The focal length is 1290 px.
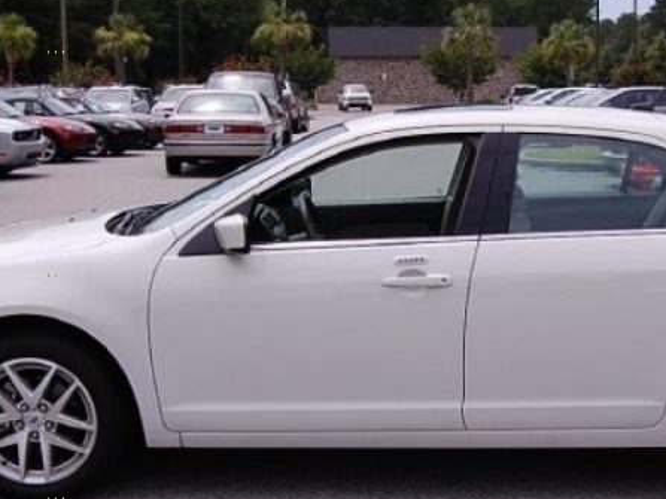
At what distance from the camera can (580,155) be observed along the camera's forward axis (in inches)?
209

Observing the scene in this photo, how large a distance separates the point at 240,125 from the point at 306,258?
1827 centimetres

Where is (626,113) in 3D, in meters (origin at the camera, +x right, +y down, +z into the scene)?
(1.28, -0.59, 5.54)

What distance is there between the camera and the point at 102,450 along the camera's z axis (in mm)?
5343

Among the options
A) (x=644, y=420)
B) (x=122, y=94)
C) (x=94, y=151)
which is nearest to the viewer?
(x=644, y=420)

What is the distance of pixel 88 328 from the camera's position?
526 centimetres

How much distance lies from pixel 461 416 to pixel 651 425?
0.78 m

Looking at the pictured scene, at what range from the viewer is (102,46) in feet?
264

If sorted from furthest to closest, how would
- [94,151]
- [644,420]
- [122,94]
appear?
[122,94] → [94,151] → [644,420]

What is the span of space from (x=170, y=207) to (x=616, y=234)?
2013 millimetres

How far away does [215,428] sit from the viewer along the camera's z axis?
17.3ft

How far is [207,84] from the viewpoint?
3037cm

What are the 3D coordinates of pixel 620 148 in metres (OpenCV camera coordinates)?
(1.21, -0.43, 5.33)

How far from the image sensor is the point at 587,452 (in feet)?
19.7

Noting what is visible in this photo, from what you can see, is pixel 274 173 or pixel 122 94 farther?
pixel 122 94

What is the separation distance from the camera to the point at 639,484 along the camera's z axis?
5500 mm

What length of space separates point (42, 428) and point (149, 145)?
1132 inches

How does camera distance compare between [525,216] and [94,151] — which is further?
[94,151]

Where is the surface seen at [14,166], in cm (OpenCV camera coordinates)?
(-564, -147, 2366)

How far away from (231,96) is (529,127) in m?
19.1

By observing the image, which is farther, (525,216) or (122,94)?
(122,94)

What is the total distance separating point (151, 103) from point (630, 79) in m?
41.6

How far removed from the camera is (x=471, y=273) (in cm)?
512
